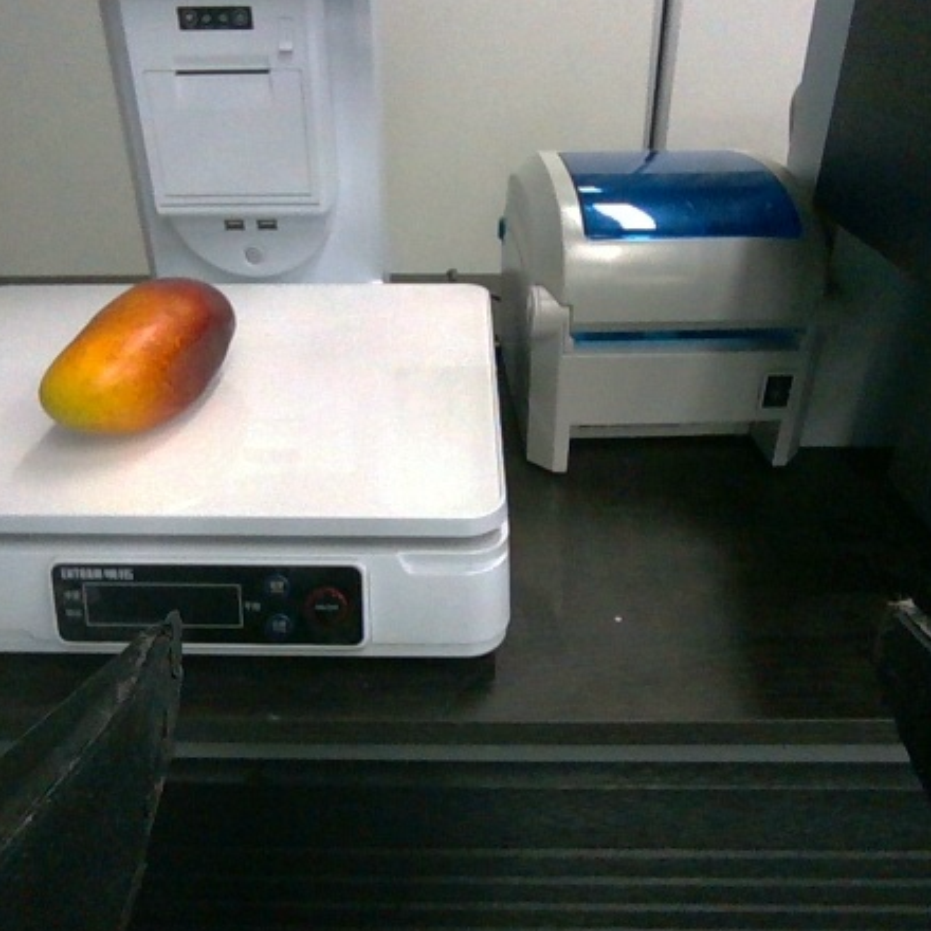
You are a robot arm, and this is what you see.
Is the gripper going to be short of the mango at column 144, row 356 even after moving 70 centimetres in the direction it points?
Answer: No
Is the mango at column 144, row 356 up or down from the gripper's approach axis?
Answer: Down
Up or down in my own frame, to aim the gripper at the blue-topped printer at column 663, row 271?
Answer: Down
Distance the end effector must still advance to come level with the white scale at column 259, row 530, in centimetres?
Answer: 20.9 centimetres
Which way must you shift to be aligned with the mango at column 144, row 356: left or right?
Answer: Left
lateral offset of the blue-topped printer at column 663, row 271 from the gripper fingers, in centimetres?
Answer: Right 10.9 centimetres
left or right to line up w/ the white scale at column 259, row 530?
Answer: Left
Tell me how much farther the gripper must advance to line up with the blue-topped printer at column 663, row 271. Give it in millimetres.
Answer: 389 millimetres
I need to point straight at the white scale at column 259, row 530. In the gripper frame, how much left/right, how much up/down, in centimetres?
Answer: Left 8.7 centimetres, then down 13.2 centimetres
